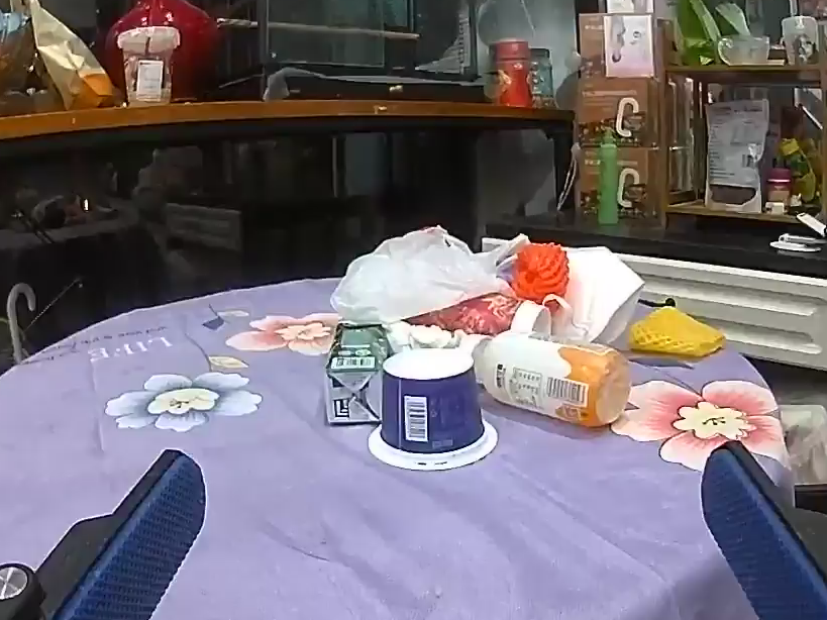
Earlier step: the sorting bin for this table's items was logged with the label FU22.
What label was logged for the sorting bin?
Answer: The sorting bin was logged with the label FU22.
What distance is the cluttered shelf at (190, 117) from the camera at? A rough figure will do. Spell it out.
Answer: eighty-three centimetres
For the white plastic bag at (422, 274) and the upturned blue cup at (432, 411), which is farther from the camera?
Answer: the white plastic bag
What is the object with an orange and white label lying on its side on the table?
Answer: It is a plastic bottle.
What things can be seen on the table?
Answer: On the flowered tablecloth there are an upside-down blue tub, a green carton, a plastic bottle, a white plastic bag, a yellow foam net, a bright orange-red bunched item and some other packaging.
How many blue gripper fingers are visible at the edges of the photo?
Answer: There are two blue gripper fingers.
open gripper how much for the upturned blue cup at (432, 411)? A rough figure will do. Spell it out.
Answer: seven centimetres
